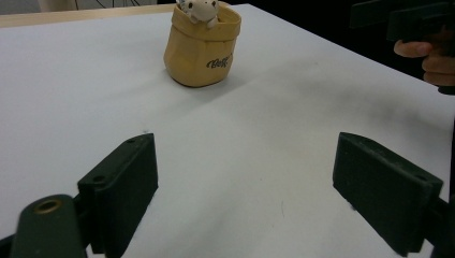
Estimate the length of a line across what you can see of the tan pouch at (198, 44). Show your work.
True size ~ 7.4 cm
Opposite edges: (168, 38), (232, 51)
Size in pixels = sqrt((232 - 168)**2 + (51 - 38)**2) = 65 px
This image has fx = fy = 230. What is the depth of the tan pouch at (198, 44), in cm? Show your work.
Depth = focal length * true size / size in pixels = 230 * 7.4 / 65 = 26.2 cm
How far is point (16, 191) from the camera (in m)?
0.15
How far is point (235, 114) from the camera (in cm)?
26.0
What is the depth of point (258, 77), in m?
0.34
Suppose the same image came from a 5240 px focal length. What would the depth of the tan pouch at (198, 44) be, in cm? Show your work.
Depth = focal length * true size / size in pixels = 5240 * 7.4 / 65 = 596.6 cm
